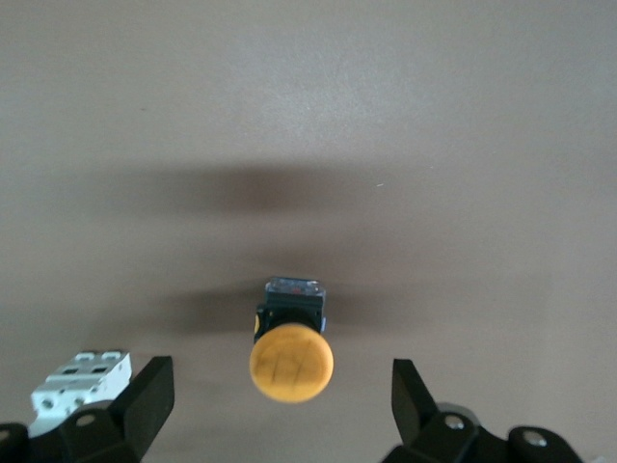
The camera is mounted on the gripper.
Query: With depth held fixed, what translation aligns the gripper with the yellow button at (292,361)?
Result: right 0.1 inches and up 0.1 inches
